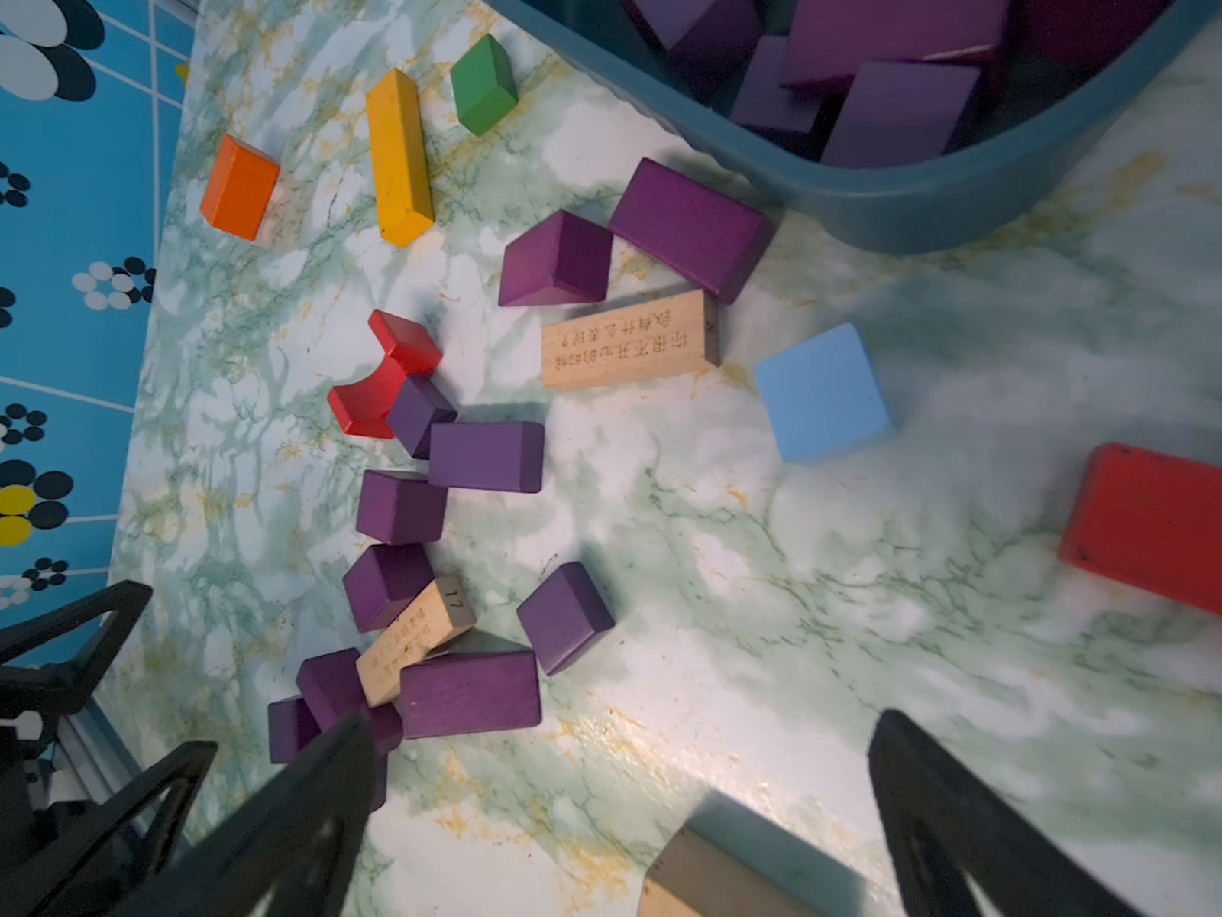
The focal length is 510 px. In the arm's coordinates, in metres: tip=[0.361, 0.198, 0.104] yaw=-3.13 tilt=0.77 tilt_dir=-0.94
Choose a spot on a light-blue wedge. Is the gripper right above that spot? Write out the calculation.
Light-blue wedge: at (822, 392)
Where the gripper would land: (747, 643)
Gap right in the image ≈ 0.032 m
Gap up in the image ≈ 0.072 m
Image right, in the arm's axes = (cos(yaw), sin(yaw)) = (cos(-3.13), sin(-3.13)) = (-1.000, -0.012)
Image up, in the arm's axes = (-sin(yaw), cos(yaw)) = (0.012, -1.000)
Move = gap right × image right + gap up × image up = 0.032 × (-1.000, -0.012) + 0.072 × (0.012, -1.000) = (-0.031, -0.072) m
New position = tip + move = (0.361, 0.198) + (-0.031, -0.072) = (0.330, 0.126) m
Distance to move = √((-0.031)² + (-0.072)²) = 0.078 m
Lined up (within 0.02 m)? 0.078 ≥ 0.02, so no
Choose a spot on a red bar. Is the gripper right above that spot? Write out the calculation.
Red bar: at (1195, 539)
Where the gripper would land: (747, 643)
Gap right in the image ≈ 0.106 m
Gap up in the image ≈ 0.036 m
Image right, in the arm's axes = (cos(yaw), sin(yaw)) = (cos(-3.13), sin(-3.13)) = (-1.000, -0.012)
Image up, in the arm's axes = (-sin(yaw), cos(yaw)) = (0.012, -1.000)
Move = gap right × image right + gap up × image up = 0.106 × (-1.000, -0.012) + 0.036 × (0.012, -1.000) = (-0.106, -0.037) m
New position = tip + move = (0.361, 0.198) + (-0.106, -0.037) = (0.255, 0.161) m
Distance to move = √((-0.106)² + (-0.037)²) = 0.112 m
Lined up (within 0.02 m)? 0.112 ≥ 0.02, so no
